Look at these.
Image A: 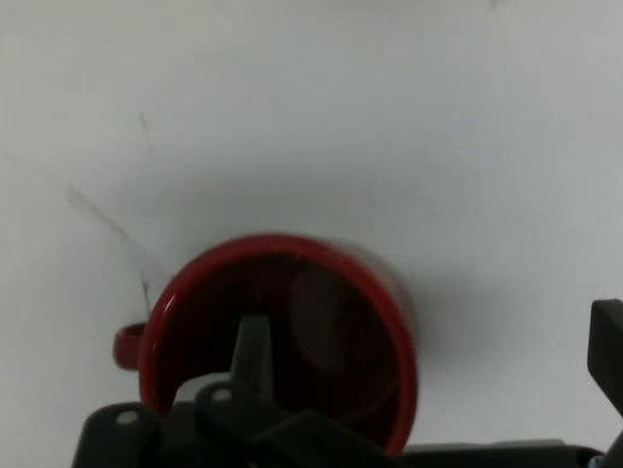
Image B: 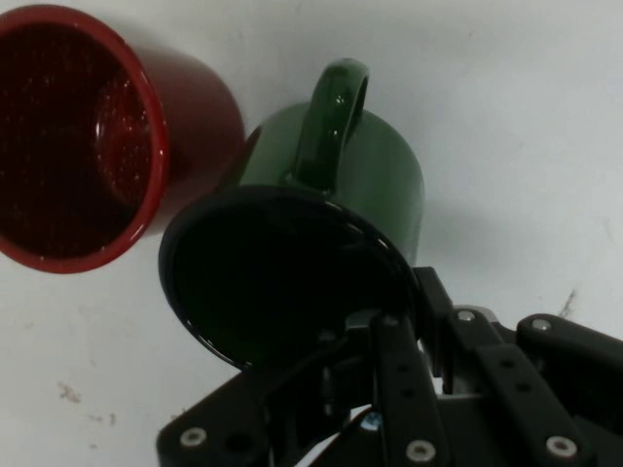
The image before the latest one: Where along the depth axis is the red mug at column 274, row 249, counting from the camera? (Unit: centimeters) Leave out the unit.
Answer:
23.4
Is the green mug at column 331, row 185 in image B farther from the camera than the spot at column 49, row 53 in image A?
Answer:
nope
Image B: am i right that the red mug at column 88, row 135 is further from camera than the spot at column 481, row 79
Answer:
yep
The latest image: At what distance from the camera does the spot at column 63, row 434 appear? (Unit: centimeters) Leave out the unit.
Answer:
35.0
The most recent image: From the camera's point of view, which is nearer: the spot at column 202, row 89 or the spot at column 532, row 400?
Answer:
spot at column 532, row 400
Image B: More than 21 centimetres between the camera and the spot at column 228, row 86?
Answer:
yep
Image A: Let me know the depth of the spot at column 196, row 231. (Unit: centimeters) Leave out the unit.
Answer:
33.6
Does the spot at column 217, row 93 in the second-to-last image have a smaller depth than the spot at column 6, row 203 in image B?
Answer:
nope
